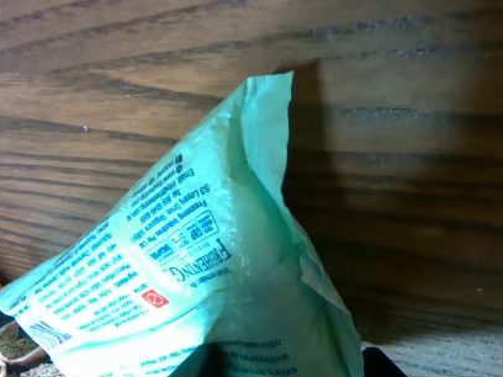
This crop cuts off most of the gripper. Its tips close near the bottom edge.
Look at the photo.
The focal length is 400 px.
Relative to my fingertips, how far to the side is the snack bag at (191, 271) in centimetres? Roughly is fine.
That's 2 cm to the left.
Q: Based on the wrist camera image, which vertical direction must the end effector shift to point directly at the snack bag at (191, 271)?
Up, toward the snack bag at (191, 271).
